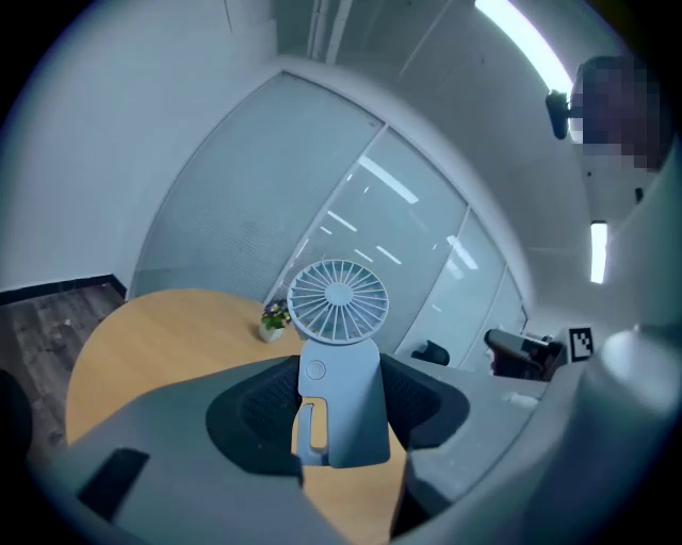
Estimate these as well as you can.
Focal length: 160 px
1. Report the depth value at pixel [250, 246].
Approximately 38.4 inches
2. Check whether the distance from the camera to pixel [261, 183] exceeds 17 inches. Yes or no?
Yes
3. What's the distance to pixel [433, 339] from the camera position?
Approximately 53.7 inches
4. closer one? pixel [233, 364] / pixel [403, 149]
Pixel [233, 364]
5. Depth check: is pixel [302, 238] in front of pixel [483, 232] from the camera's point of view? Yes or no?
Yes
